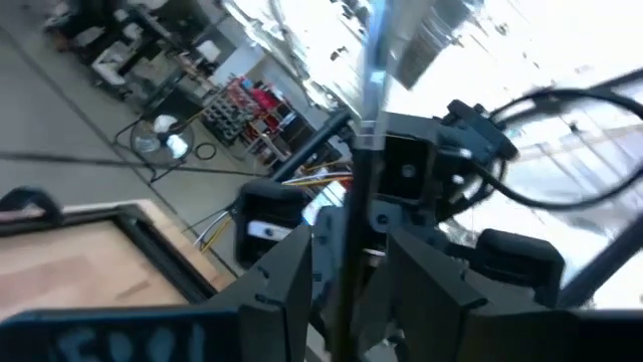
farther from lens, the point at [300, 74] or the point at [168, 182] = point at [300, 74]
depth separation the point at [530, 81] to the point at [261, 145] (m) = 2.1
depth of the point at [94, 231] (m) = 0.6
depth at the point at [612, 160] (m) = 2.8
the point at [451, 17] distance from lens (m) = 2.8
